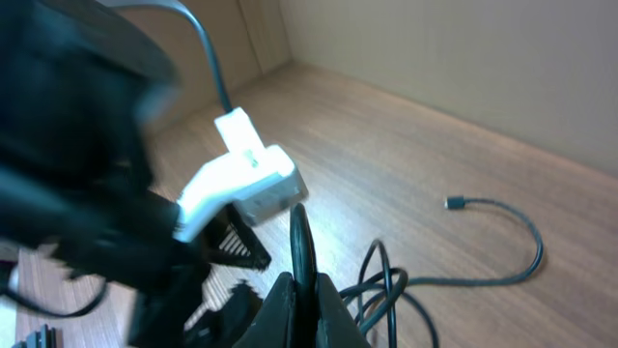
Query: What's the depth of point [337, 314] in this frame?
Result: 67 mm
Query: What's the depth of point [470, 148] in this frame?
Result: 523 mm
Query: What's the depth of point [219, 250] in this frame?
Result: 266 mm
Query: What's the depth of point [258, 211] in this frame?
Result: 182 mm
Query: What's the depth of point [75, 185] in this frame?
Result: 151 mm
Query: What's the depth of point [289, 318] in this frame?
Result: 69 mm
